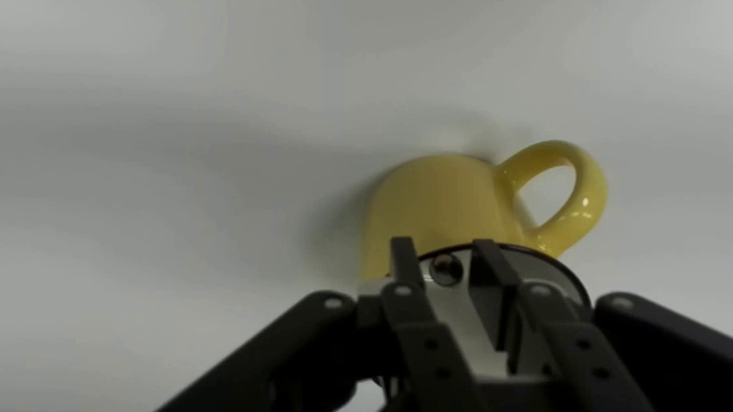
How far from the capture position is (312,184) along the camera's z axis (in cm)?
25.8

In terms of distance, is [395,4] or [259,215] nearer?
[395,4]

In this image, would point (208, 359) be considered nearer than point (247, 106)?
No

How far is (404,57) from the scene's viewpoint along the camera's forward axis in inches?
8.76

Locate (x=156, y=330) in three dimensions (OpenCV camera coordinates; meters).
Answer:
(-0.138, 0.082, 0.315)

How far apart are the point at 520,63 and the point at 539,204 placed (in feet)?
0.265

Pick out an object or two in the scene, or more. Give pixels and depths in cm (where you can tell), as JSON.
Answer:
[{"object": "pen", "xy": [445, 270]}, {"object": "cup", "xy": [438, 202], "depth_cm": 20.5}]

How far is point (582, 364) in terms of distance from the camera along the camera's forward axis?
0.302 feet

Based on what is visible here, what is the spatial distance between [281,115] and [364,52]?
50 millimetres

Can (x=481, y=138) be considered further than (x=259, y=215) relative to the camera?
No

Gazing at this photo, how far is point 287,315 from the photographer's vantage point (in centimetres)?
11.5

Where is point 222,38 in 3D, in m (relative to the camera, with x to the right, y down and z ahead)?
(-0.064, -0.074, 0.216)

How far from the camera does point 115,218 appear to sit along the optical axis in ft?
0.873

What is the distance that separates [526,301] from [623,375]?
3.5 centimetres

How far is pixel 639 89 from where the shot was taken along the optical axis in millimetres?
234

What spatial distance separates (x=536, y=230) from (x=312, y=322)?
4.61 inches

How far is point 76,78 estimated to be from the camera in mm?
223

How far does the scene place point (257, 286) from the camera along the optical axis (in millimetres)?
297
